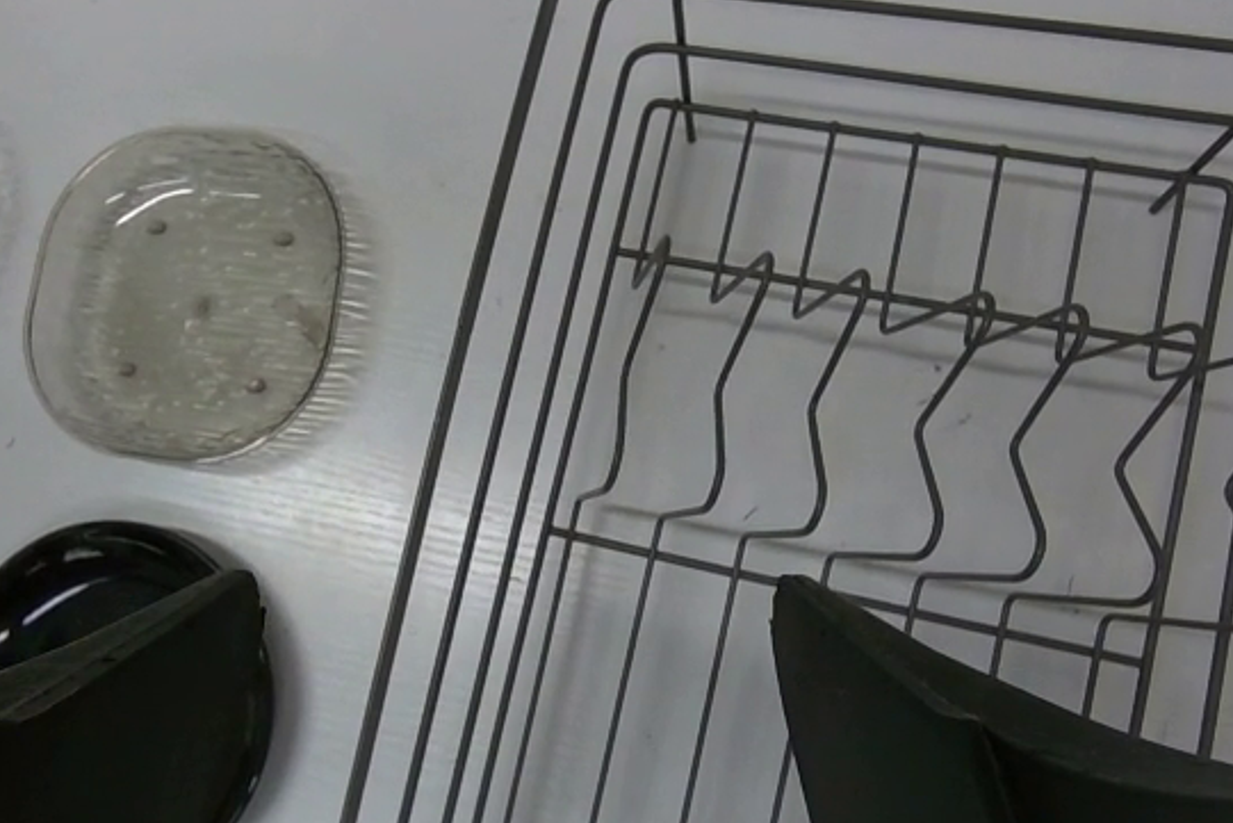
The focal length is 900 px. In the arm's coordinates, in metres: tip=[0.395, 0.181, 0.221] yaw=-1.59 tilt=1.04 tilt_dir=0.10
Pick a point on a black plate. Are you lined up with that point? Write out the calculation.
Black plate: pixel (87, 575)
Going straight down, the gripper lands at: (631, 609)
Gap right in the image ≈ -0.227 m
Gap up in the image ≈ 0.013 m
Image right, in the arm's axes = (cos(yaw), sin(yaw)) = (cos(-1.59), sin(-1.59)) = (-0.019, -1.000)
Image up, in the arm's axes = (-sin(yaw), cos(yaw)) = (1.000, -0.019)
Move = gap right * image right + gap up * image up = -0.227 * (-0.019, -1.000) + 0.013 * (1.000, -0.019) = (0.017, 0.227) m
Target = tip + move = (0.395, 0.181) + (0.017, 0.227) = (0.412, 0.408) m
Length of the move = sqrt(0.017^2 + 0.227^2) = 0.228 m
Lined up (within 0.02 m)? 0.228 >= 0.02, so no
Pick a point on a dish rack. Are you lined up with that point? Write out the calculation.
Dish rack: pixel (869, 315)
Going straight down, the gripper lands at: (631, 609)
Gap right in the image ≈ 0.092 m
Gap up in the image ≈ 0.112 m
Image right, in the arm's axes = (cos(yaw), sin(yaw)) = (cos(-1.59), sin(-1.59)) = (-0.019, -1.000)
Image up, in the arm's axes = (-sin(yaw), cos(yaw)) = (1.000, -0.019)
Move = gap right * image right + gap up * image up = 0.092 * (-0.019, -1.000) + 0.112 * (1.000, -0.019) = (0.110, -0.094) m
Target = tip + move = (0.395, 0.181) + (0.110, -0.094) = (0.505, 0.087) m
Length of the move = sqrt(0.110^2 + (-0.094)^2) = 0.145 m
Lined up (within 0.02 m)? 0.145 >= 0.02, so no
